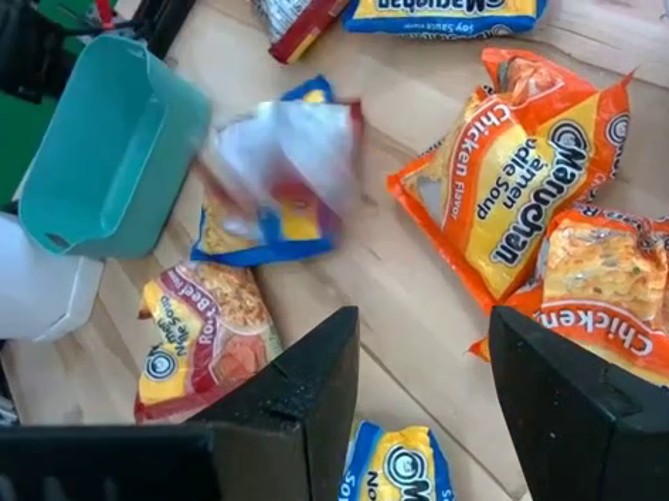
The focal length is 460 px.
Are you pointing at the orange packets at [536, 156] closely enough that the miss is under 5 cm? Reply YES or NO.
NO
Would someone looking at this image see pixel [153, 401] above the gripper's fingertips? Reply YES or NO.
NO
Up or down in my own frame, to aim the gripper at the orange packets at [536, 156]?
up
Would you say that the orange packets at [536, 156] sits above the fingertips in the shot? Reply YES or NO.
YES
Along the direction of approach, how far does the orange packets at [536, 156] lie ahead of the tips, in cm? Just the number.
13.8
